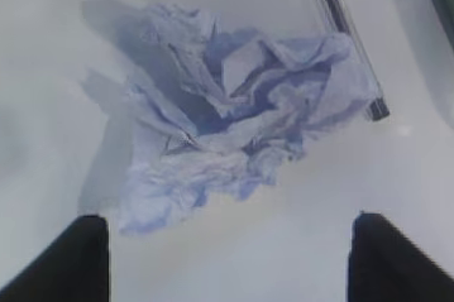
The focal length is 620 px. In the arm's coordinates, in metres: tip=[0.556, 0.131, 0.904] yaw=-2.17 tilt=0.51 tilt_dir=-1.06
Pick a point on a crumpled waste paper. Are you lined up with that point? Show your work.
Crumpled waste paper: pixel (224, 110)
Spot straight below the gripper: (154, 205)
Error right in the image ≈ 0.025 m
Error up in the image ≈ 0.036 m
Image right, in the arm's axes = (cos(yaw), sin(yaw)) = (cos(-2.17), sin(-2.17)) = (-0.564, -0.826)
Image up, in the arm's axes = (-sin(yaw), cos(yaw)) = (0.826, -0.564)
Move = error right × image right + error up × image up = 0.025 × (-0.564, -0.826) + 0.036 × (0.826, -0.564) = (0.016, -0.041) m
New position = tip + move = (0.556, 0.131) + (0.016, -0.041) = (0.572, 0.090) m
Distance to move = √(0.016² + (-0.041)²) = 0.044 m
Lined up (within 0.02 m)? 0.044 ≥ 0.02, so no
